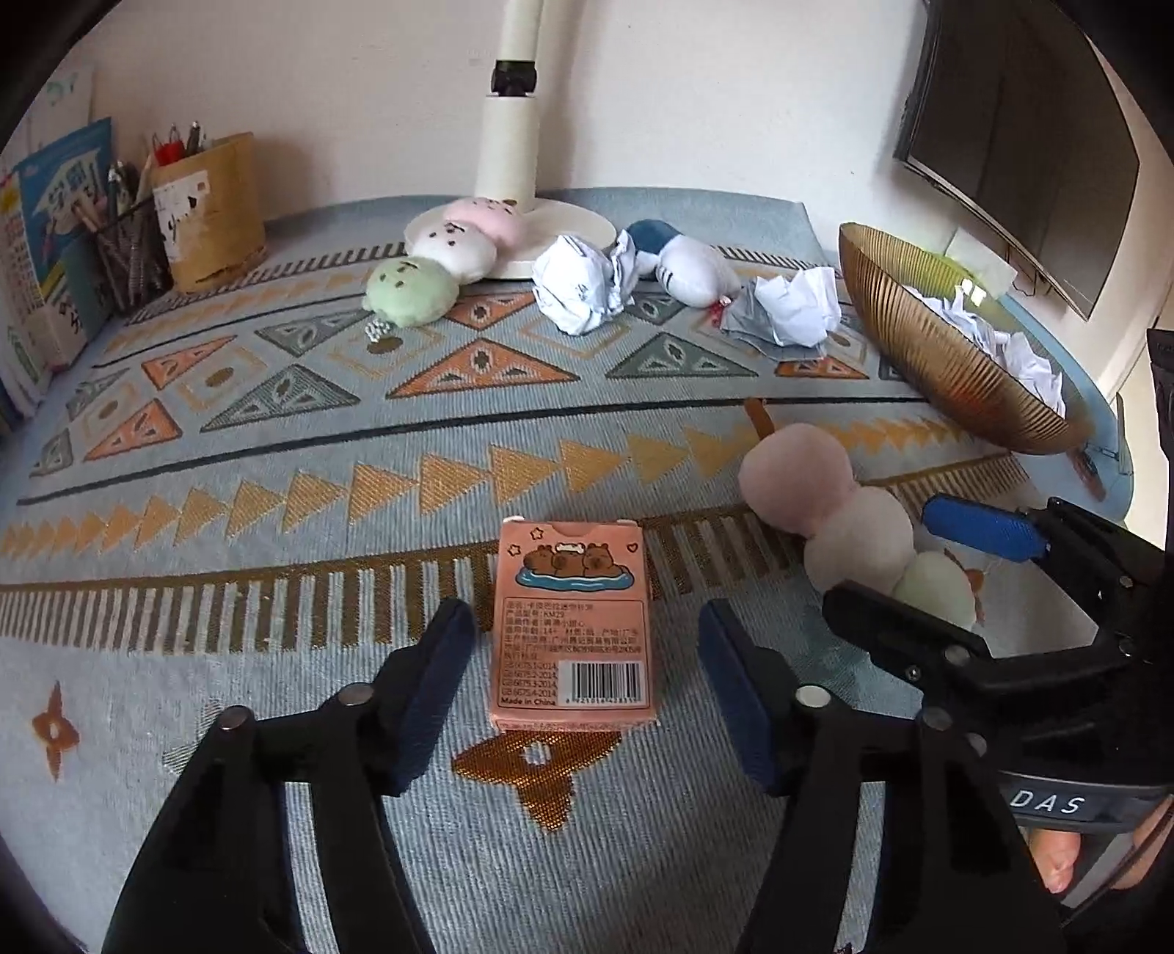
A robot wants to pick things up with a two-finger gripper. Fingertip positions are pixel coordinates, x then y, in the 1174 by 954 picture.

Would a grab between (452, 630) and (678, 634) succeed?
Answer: Yes

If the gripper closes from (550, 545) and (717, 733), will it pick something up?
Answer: No

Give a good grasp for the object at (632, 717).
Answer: [[460, 628], [671, 633]]

